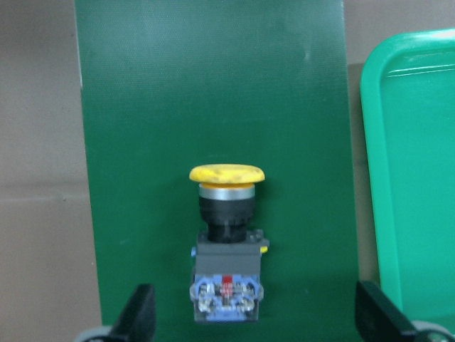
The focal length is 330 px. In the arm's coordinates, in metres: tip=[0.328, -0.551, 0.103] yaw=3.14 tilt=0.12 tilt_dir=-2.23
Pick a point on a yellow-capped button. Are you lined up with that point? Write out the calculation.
Yellow-capped button: at (226, 236)
Going straight down, the gripper lands at: (252, 289)
Gap right in the picture ≈ -0.013 m
Gap up in the picture ≈ 0.026 m
Picture right, in the arm's axes = (cos(yaw), sin(yaw)) = (cos(3.14), sin(3.14)) = (-1.000, 0.002)
Picture up, in the arm's axes = (-sin(yaw), cos(yaw)) = (-0.002, -1.000)
Move = gap right × picture right + gap up × picture up = -0.013 × (-1.000, 0.002) + 0.026 × (-0.002, -1.000) = (0.013, -0.026) m
New position = tip + move = (0.328, -0.551) + (0.013, -0.026) = (0.341, -0.577) m
Distance to move = √(0.013² + (-0.026)²) = 0.029 m
Lined up (within 0.02 m)? 0.029 ≥ 0.02, so no
